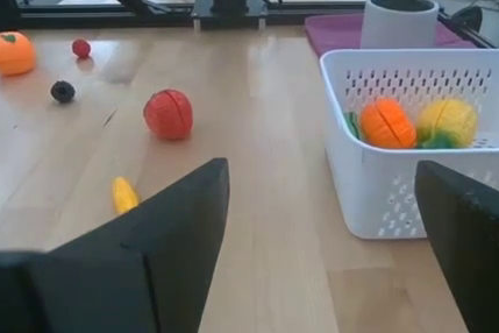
The gripper needs to line up with the yellowish fruit at [449, 121]; what side-to-side move does that take? I need it in centimetres. Use signs: + is right. Answer: +12.7
How much farther forward along the gripper's pointing direction is the yellowish fruit at [449, 121] than the fingertips? I need it in centimetres. Answer: 20.2
